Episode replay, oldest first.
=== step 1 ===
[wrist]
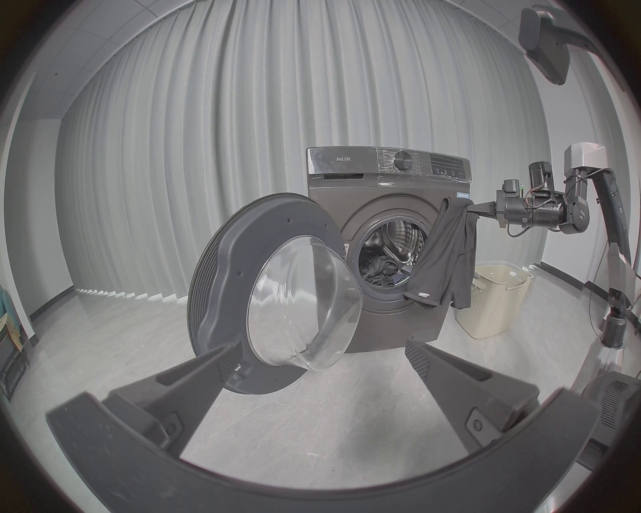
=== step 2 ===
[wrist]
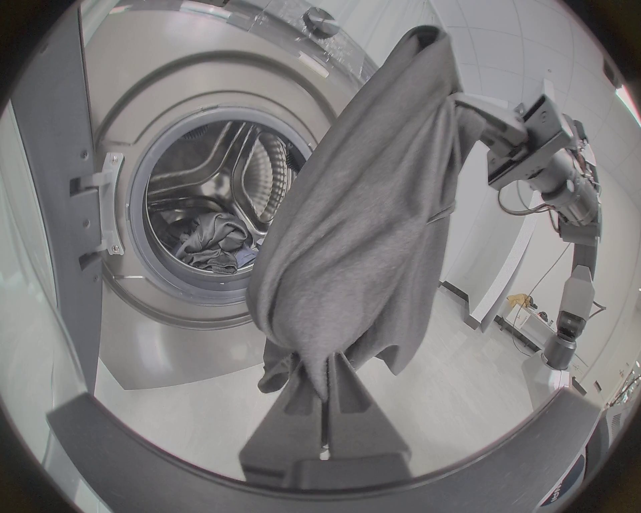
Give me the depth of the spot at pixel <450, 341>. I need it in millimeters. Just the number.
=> 980
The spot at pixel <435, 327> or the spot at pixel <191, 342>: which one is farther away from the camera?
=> spot at pixel <435, 327>
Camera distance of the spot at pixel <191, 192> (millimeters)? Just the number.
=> 398
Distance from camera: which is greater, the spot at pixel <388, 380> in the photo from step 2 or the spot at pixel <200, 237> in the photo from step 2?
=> spot at pixel <388, 380> in the photo from step 2
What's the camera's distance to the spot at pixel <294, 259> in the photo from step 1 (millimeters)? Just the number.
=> 329
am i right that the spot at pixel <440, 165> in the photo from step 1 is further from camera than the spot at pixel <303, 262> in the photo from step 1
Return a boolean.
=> True
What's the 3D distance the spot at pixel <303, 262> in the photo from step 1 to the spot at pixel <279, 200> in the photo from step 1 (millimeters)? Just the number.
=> 129
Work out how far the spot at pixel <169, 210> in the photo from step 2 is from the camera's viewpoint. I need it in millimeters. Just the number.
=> 383
